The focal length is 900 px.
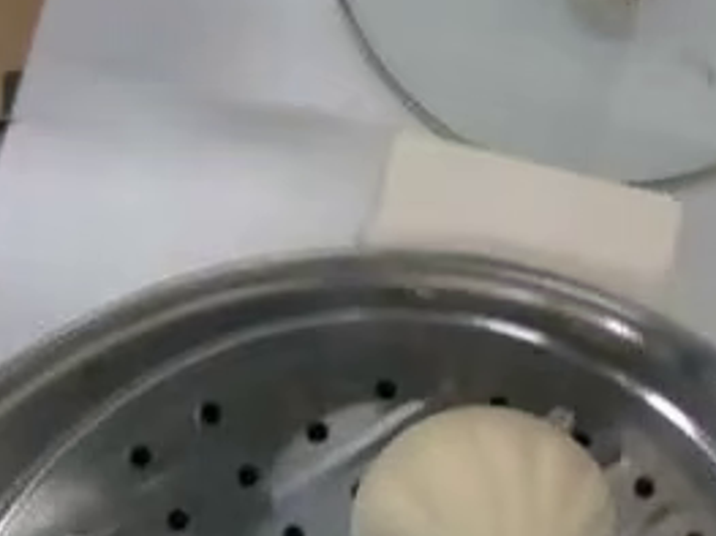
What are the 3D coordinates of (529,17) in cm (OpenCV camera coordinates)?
(8.4, -12.0, 44.4)

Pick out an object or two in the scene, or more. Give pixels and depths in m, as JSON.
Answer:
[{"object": "steamed baozi", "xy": [480, 518], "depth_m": 0.218}]

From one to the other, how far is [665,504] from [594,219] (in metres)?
0.088

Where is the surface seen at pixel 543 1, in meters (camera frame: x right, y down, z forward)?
(0.091, -0.129, 0.445)

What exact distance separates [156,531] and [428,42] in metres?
0.273

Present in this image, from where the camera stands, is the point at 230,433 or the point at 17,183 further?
the point at 17,183

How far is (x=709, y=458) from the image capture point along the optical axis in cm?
25.1

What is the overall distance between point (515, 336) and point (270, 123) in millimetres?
229

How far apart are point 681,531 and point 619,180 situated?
0.211 metres

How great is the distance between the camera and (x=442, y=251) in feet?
0.858

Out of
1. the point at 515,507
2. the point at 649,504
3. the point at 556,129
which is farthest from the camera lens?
the point at 556,129

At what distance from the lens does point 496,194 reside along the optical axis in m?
0.264

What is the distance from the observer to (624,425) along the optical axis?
0.849 ft

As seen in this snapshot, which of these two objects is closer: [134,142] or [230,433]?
[230,433]

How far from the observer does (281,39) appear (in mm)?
464

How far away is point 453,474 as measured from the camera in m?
0.222

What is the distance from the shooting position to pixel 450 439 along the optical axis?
0.227 meters

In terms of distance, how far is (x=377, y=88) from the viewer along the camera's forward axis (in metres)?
0.452
